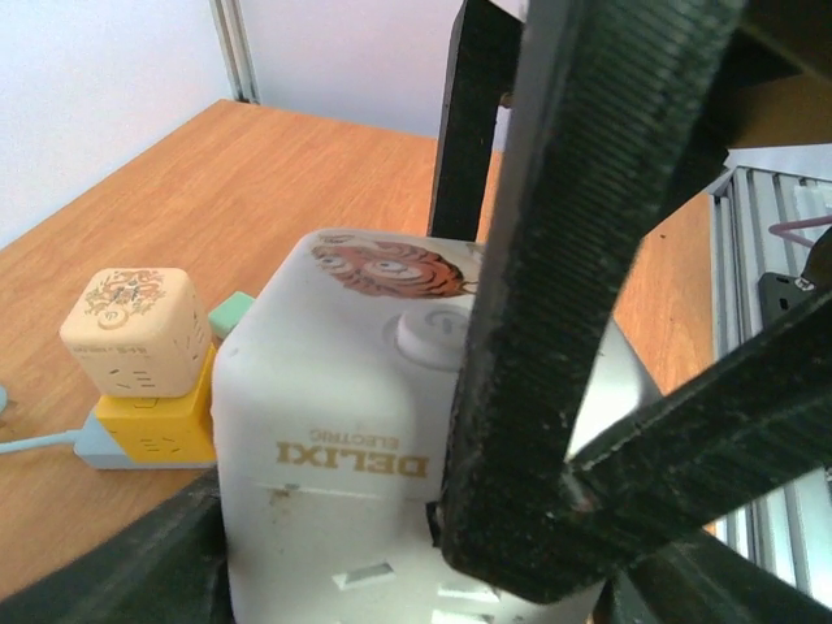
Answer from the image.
Suppose the picture is drawn on a screen starting at its top row. Which shows up first, the beige cube at pixel (137,330) or the yellow cube at pixel (157,429)? the beige cube
Judged from the camera's view, is the sentence 'the beige cube at pixel (137,330) is not on the gripper's right' false or true? true
To get the beige cube at pixel (137,330) farther from the gripper, should someone slide it right or left in the camera image? left
Starting a slow upward pan at the bottom of the picture, which would a viewer see before the other: the beige cube at pixel (137,330) or the yellow cube at pixel (157,429)? the yellow cube
